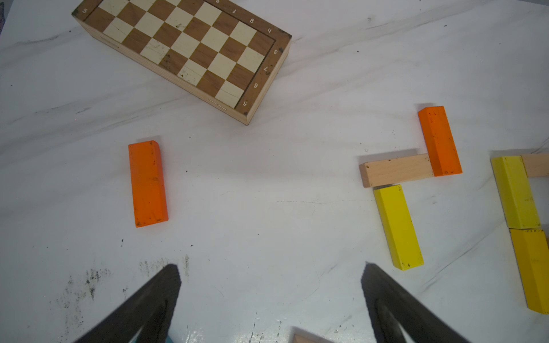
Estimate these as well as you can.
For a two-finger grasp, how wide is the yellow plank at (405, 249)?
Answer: Close to 33mm.
